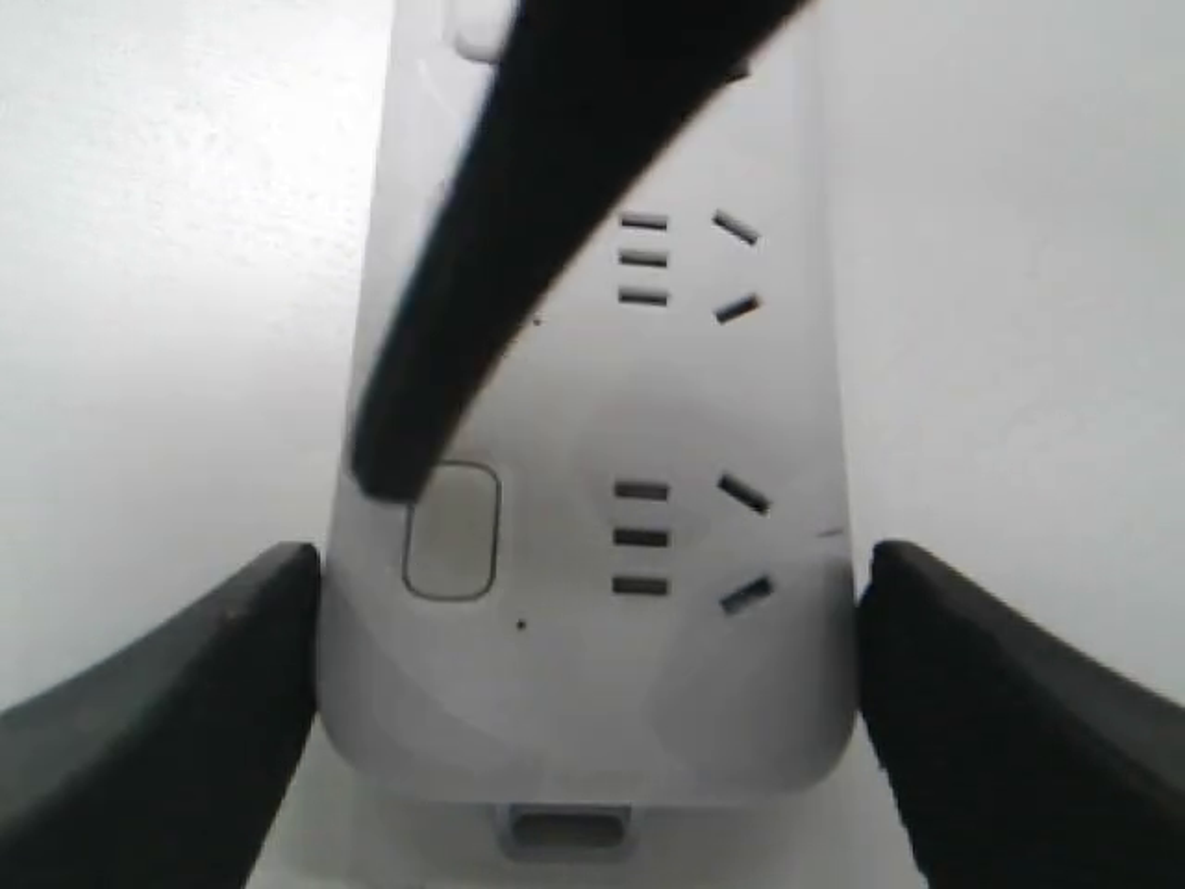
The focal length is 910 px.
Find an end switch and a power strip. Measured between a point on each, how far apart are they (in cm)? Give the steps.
End switch: at (449, 534), depth ≈ 11.4 cm
Power strip: at (593, 667), depth ≈ 11.1 cm
Offset across the image ≈ 2.4 cm
Depth offset = 11.4 - 11.1 = 0.3 cm
Distance = √(offset across the image² + depth offset²) = √(2.4² + 0.3²) = 2.4 cm
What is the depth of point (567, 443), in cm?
11.9
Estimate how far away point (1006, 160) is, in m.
0.188
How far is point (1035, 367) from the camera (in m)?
0.173
